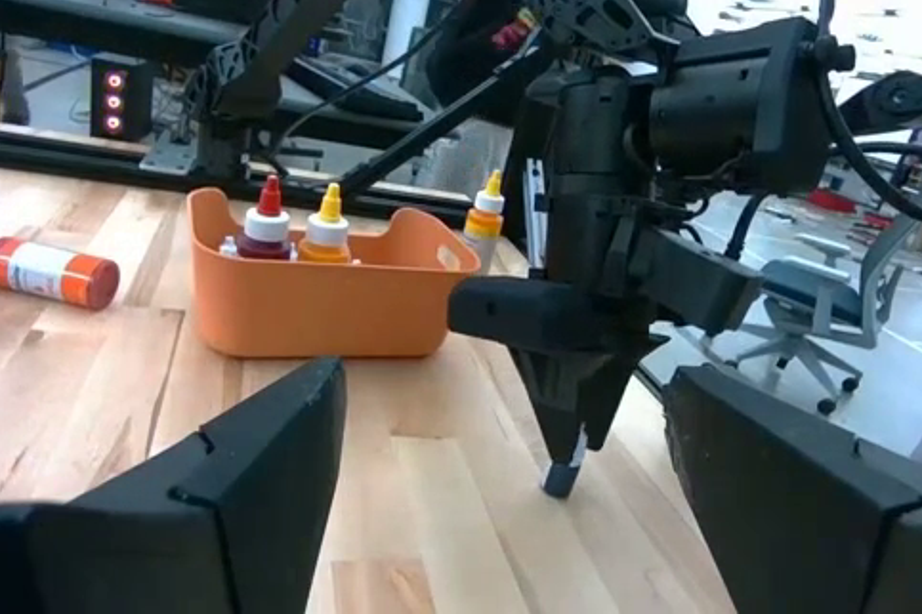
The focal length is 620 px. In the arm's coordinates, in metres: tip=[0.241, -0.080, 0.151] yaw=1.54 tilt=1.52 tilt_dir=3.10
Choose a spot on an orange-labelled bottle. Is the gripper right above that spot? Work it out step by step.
Orange-labelled bottle: pixel (27, 267)
Spot straight below the gripper: below the picture
Offset right in the picture ≈ -0.277 m
Offset up in the picture ≈ 0.301 m
Picture right, in the arm's axes = (cos(yaw), sin(yaw)) = (cos(1.54), sin(1.54)) = (0.031, 1.000)
Picture up, in the arm's axes = (-sin(yaw), cos(yaw)) = (-1.000, 0.031)
Move = offset right × picture right + offset up × picture up = -0.277 × (0.031, 1.000) + 0.301 × (-1.000, 0.031) = (-0.310, -0.268) m
Target = tip + move = (0.241, -0.080) + (-0.310, -0.268) = (-0.069, -0.348) m
Length of the move = √((-0.310)² + (-0.268)²) = 0.410 m
Lined up (within 0.02 m)? 0.410 ≥ 0.02, so no
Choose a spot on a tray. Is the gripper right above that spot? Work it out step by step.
Tray: pixel (279, 307)
Spot straight below the gripper: below the picture
Offset right in the picture ≈ -0.098 m
Offset up in the picture ≈ 0.281 m
Picture right, in the arm's axes = (cos(yaw), sin(yaw)) = (cos(1.54), sin(1.54)) = (0.031, 1.000)
Picture up, in the arm's axes = (-sin(yaw), cos(yaw)) = (-1.000, 0.031)
Move = offset right × picture right + offset up × picture up = -0.098 × (0.031, 1.000) + 0.281 × (-1.000, 0.031) = (-0.284, -0.089) m
Target = tip + move = (0.241, -0.080) + (-0.284, -0.089) = (-0.043, -0.169) m
Length of the move = √((-0.284)² + (-0.089)²) = 0.298 m
Lined up (within 0.02 m)? 0.298 ≥ 0.02, so no
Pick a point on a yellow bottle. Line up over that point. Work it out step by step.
Yellow bottle: pixel (325, 243)
Spot straight below the gripper: below the picture
Offset right in the picture ≈ -0.080 m
Offset up in the picture ≈ 0.327 m
Picture right, in the arm's axes = (cos(yaw), sin(yaw)) = (cos(1.54), sin(1.54)) = (0.031, 1.000)
Picture up, in the arm's axes = (-sin(yaw), cos(yaw)) = (-1.000, 0.031)
Move = offset right × picture right + offset up × picture up = -0.080 × (0.031, 1.000) + 0.327 × (-1.000, 0.031) = (-0.329, -0.070) m
Target = tip + move = (0.241, -0.080) + (-0.329, -0.070) = (-0.088, -0.150) m
Length of the move = √((-0.329)² + (-0.070)²) = 0.336 m
Lined up before moving (within 0.02 m)? 0.336 ≥ 0.02, so no
